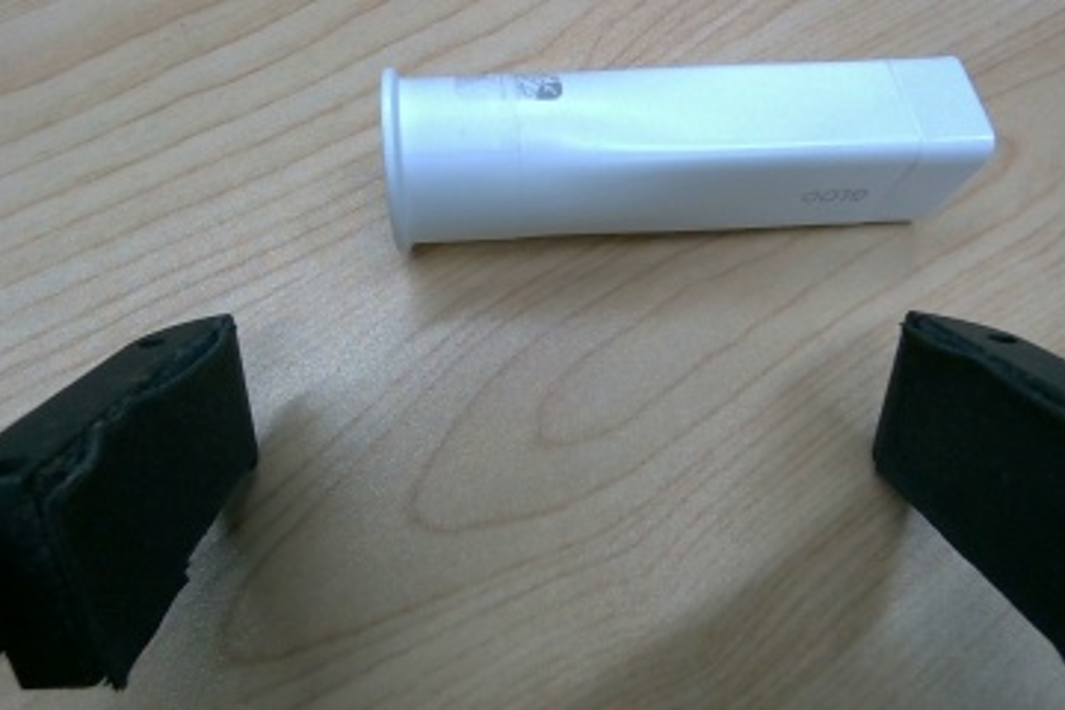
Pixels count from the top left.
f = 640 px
> Okay, and how long is the white tube in cm? Tell me briefly.
Tip to tip, the white tube measures about 9 cm.
> gripper aperture needed for the white tube in cm? Answer in a sentence.
To grasp the white tube, the gripper must open about 2 cm.
> Depth to the white tube, please. (Unit: cm) Tell me briefly.
The camera depth at the white tube is 9 cm.
